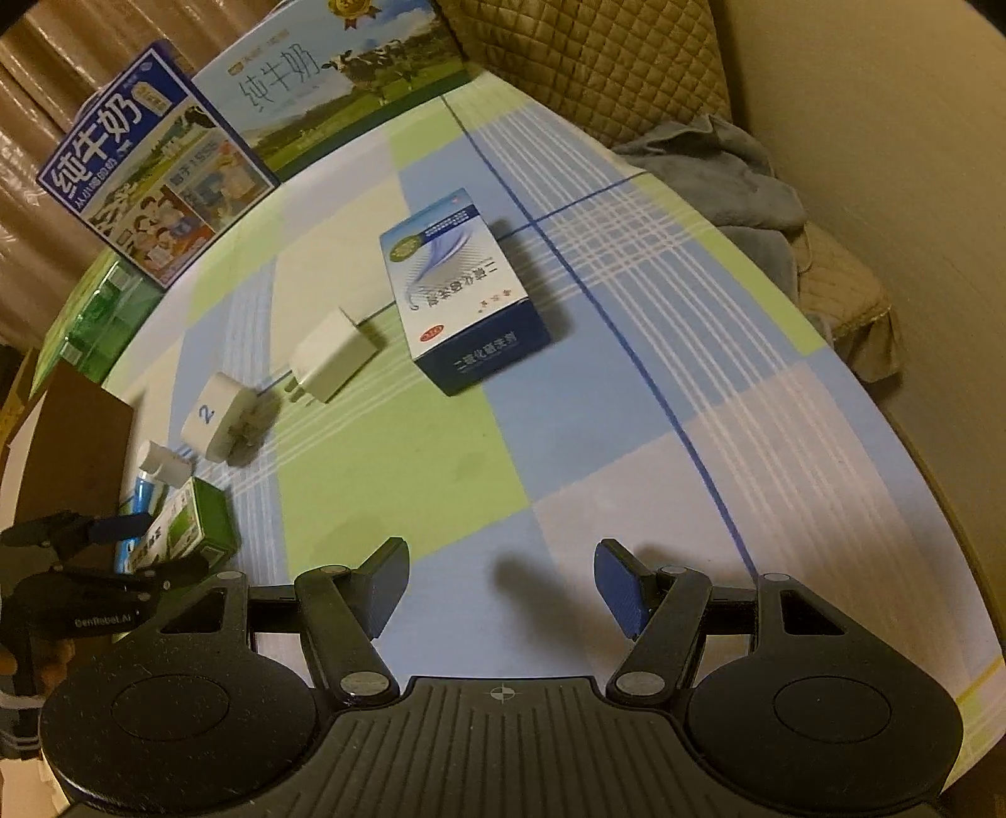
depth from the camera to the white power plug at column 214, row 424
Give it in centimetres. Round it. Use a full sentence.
The camera is separated from the white power plug at column 214, row 424 by 27 centimetres.
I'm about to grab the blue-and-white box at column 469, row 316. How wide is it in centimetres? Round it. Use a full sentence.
The blue-and-white box at column 469, row 316 is roughly 6 centimetres across.
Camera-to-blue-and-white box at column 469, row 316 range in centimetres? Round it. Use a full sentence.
The distance between the lens and the blue-and-white box at column 469, row 316 is 22 centimetres.
